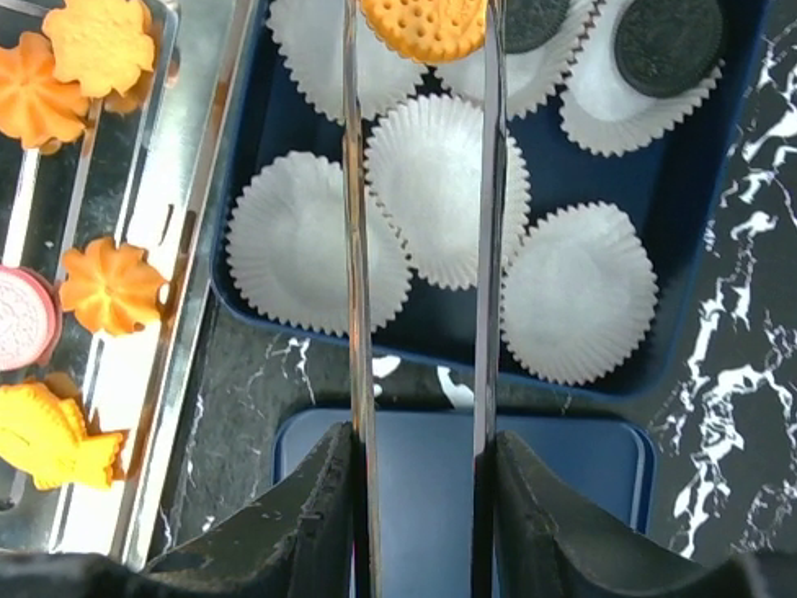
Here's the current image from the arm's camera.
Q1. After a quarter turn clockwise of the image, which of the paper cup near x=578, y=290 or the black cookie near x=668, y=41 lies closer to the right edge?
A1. The black cookie

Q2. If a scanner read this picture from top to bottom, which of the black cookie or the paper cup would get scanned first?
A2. The black cookie

